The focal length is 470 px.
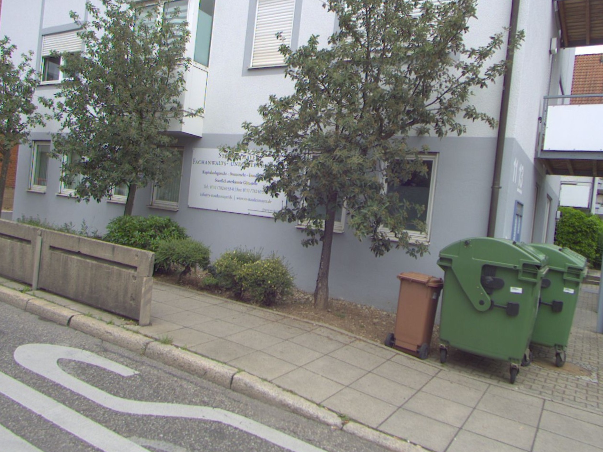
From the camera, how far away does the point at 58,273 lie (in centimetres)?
607

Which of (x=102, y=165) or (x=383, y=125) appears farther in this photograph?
(x=102, y=165)

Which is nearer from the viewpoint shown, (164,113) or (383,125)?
(383,125)

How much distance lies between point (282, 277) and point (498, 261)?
2.94m

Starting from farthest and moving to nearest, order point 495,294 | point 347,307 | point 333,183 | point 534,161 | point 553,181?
point 553,181 > point 534,161 > point 347,307 > point 333,183 > point 495,294

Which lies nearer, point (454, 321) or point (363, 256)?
point (454, 321)

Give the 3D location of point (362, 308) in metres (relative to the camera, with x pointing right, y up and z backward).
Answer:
(0.97, -1.26, -7.46)

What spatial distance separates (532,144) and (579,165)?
2.40 m

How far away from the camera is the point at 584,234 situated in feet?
65.7

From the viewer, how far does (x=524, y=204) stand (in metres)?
7.63

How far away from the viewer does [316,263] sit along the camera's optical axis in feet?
27.1

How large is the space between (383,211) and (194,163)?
5.32m

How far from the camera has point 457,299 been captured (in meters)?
5.08

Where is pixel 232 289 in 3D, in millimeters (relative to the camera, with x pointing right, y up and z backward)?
(-1043, -924, -7133)

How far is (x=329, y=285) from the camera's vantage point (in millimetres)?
6957

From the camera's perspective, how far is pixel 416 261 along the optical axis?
7.32 meters

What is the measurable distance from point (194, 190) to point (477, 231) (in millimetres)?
5778

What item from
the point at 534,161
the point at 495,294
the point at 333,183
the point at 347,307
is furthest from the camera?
the point at 534,161

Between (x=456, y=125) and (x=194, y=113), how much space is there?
553cm

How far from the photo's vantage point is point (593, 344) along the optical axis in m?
7.22

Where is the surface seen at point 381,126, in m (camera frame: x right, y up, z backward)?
(1.14, 1.37, -6.71)

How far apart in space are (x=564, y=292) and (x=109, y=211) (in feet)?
31.9

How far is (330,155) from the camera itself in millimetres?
6783
